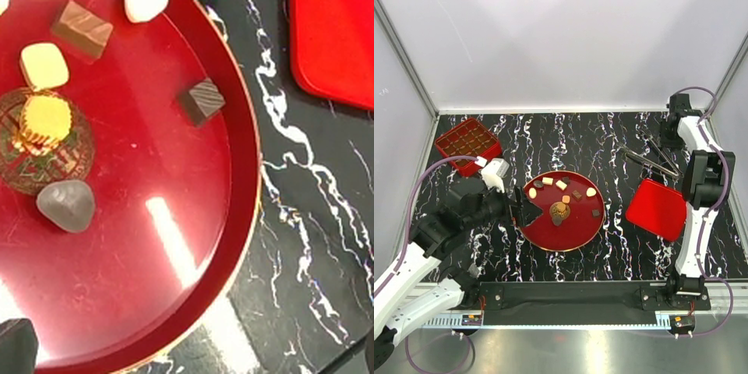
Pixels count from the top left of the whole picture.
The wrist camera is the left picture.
The physical width of the chocolate located at x=83, y=29 comes out to 0.032 meters.
